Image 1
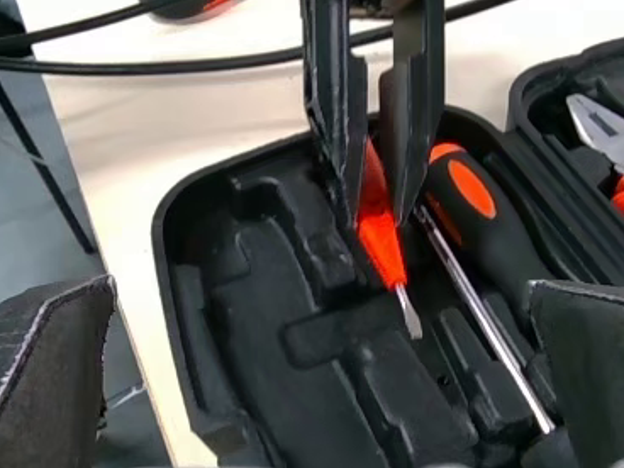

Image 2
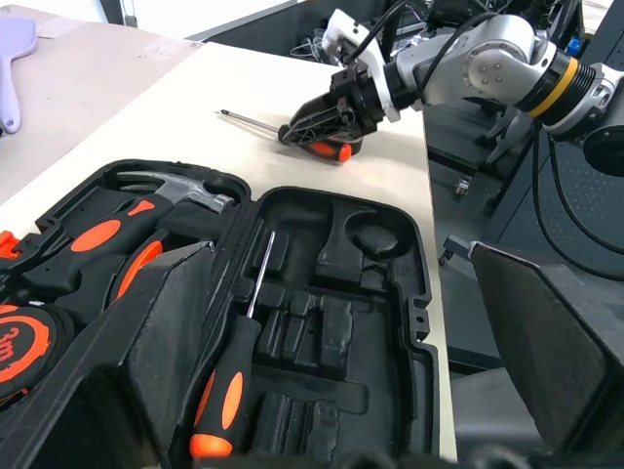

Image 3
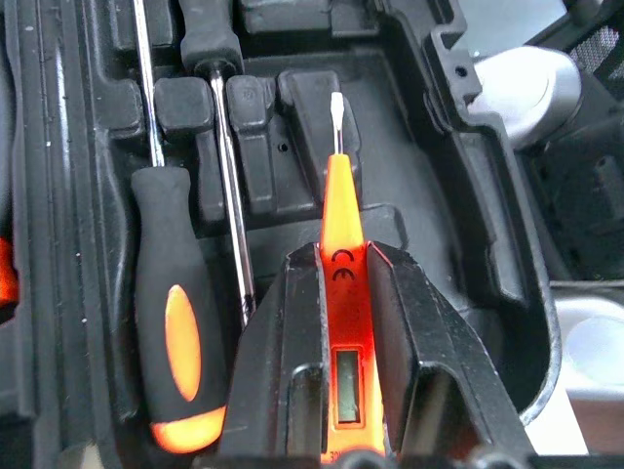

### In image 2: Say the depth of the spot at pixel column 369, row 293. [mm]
~292 mm

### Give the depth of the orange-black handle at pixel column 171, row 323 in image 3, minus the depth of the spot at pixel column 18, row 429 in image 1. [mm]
44 mm

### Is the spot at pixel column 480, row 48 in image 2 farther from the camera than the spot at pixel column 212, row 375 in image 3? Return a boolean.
true

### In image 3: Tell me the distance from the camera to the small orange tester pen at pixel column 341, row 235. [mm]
~98 mm

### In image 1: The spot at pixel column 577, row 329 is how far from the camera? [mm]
~89 mm

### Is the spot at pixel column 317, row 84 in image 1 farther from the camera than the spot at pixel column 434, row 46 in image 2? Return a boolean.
false

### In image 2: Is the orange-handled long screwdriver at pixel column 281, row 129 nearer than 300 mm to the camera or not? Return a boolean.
false

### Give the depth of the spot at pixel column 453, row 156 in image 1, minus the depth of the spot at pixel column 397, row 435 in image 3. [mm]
190 mm

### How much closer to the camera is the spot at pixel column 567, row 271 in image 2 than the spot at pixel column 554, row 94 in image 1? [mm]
210 mm

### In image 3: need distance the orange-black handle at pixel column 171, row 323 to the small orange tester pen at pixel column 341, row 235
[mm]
~53 mm

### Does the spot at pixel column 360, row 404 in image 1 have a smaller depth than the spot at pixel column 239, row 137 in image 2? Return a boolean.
true

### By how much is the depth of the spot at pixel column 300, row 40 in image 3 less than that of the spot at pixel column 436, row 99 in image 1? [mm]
79 mm

